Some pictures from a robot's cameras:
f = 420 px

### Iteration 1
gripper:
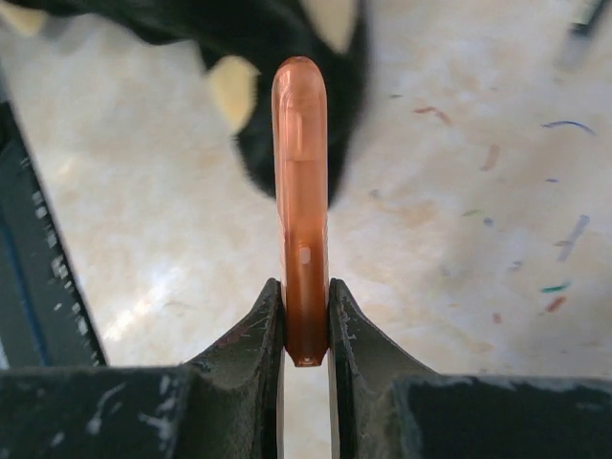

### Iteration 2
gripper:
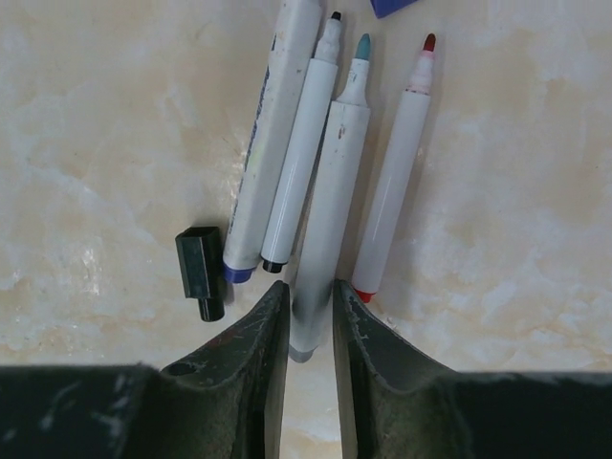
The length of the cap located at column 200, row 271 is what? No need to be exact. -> 35 mm
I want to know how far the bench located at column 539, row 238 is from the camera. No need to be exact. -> 142 mm
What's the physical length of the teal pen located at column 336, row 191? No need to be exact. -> 115 mm
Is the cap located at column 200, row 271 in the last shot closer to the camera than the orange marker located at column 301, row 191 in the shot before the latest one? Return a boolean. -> False
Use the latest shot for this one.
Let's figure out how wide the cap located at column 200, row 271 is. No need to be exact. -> 14 mm
